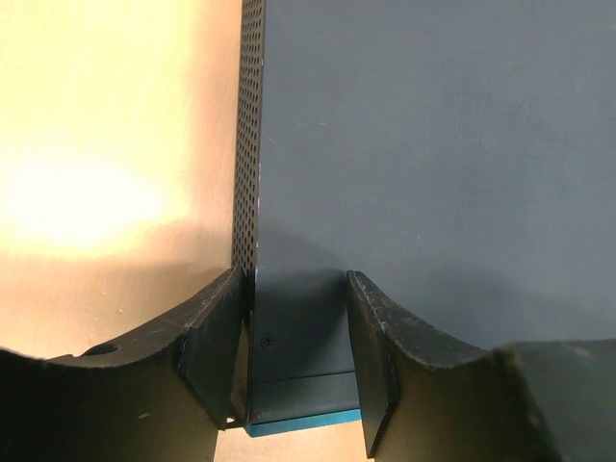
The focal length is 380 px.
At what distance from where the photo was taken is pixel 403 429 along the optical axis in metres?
0.068

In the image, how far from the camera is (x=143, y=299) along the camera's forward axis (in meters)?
0.161

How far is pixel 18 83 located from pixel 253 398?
0.150m

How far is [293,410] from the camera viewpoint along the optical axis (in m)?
0.140

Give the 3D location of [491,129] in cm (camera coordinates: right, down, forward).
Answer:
(8.9, -5.3, 18.5)

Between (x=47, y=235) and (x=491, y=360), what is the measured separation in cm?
16.4

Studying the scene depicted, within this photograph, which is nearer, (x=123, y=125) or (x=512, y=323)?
(x=123, y=125)

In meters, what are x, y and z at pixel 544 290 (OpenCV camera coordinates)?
(0.124, 0.028, 0.198)

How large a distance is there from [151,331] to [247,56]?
12.2 centimetres

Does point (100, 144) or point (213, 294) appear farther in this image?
point (100, 144)

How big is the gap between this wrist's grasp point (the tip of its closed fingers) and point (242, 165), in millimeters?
54

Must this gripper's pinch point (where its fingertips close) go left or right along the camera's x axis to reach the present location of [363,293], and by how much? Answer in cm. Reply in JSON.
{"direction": "right", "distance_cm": 2.2}

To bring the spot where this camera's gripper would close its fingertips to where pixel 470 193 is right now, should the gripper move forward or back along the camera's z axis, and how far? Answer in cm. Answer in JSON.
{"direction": "forward", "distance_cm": 2.9}

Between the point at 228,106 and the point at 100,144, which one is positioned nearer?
the point at 100,144

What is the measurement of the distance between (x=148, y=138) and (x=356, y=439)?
7.22 inches

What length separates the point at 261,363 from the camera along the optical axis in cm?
13.6

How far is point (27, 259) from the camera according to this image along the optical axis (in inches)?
5.68

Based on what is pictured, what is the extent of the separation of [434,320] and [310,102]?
0.354ft

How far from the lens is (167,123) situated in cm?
16.7

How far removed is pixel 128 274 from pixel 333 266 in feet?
0.285

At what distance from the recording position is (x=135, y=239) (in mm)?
160

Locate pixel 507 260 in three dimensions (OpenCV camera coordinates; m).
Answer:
(0.099, 0.012, 0.188)

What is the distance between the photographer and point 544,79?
0.661 ft

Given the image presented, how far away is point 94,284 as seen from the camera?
0.503 feet

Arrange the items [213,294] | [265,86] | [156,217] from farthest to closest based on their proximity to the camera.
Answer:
[156,217] > [265,86] > [213,294]

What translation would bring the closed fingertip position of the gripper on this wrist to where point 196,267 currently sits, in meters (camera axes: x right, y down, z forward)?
(-0.046, -0.002, 0.021)

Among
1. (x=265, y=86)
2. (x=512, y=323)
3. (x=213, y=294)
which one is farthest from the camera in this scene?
(x=512, y=323)
